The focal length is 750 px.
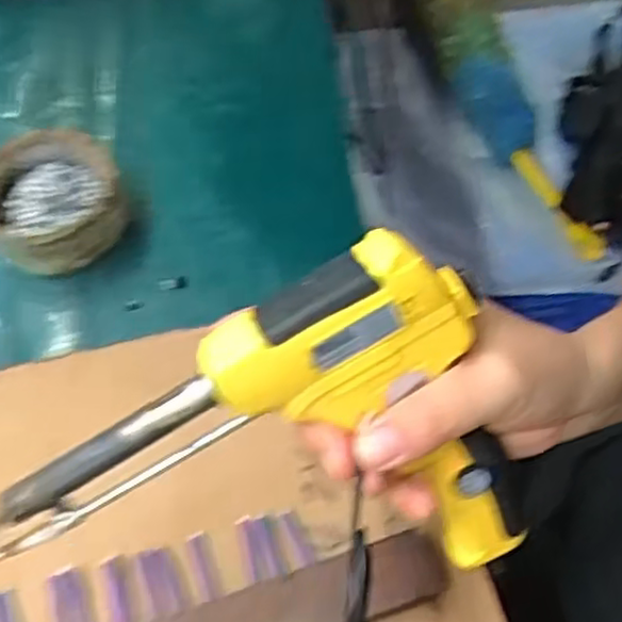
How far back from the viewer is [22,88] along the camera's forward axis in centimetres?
55.0

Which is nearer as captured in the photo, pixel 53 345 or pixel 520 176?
pixel 53 345

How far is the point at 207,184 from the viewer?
483 mm

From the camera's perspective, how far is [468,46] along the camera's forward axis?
1001 mm

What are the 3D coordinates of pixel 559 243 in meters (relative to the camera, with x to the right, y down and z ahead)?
(0.291, -0.079, 0.867)

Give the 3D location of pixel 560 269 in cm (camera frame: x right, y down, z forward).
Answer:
(29.1, -4.8, 86.6)

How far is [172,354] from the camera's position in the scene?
39.9cm

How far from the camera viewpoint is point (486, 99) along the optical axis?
0.98 meters

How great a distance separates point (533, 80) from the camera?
1.00 m

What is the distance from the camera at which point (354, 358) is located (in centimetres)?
25.7

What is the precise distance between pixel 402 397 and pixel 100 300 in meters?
0.24

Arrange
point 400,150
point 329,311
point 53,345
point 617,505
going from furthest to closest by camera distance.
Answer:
point 400,150 > point 53,345 > point 617,505 > point 329,311

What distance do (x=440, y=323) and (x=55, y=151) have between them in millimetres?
317

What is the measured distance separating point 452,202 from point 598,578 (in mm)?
587

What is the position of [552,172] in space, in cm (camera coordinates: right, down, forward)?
(30.0, -17.3, 92.3)

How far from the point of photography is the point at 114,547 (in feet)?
1.15

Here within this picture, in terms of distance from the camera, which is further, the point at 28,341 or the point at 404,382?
the point at 28,341

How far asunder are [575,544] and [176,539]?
226mm

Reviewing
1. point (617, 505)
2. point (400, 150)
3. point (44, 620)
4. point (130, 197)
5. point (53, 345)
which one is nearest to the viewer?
point (44, 620)

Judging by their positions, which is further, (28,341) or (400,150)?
(400,150)

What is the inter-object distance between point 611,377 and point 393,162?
2.133 feet

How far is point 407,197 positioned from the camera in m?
0.92

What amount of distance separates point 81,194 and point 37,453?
0.17 m
